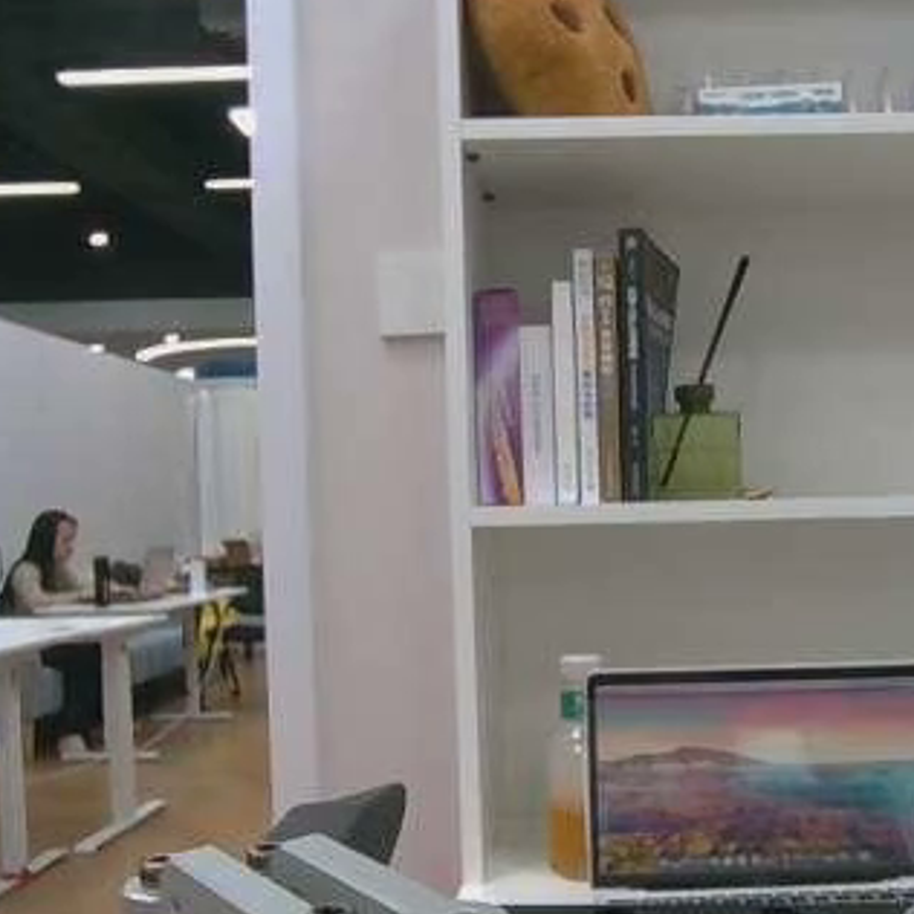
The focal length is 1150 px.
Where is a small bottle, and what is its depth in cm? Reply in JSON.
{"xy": [568, 825], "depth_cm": 104.7}
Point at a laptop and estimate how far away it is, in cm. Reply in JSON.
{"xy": [779, 782], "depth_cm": 94.4}
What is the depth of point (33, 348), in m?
5.616
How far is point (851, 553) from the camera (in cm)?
124.9
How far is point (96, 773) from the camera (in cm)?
450.7
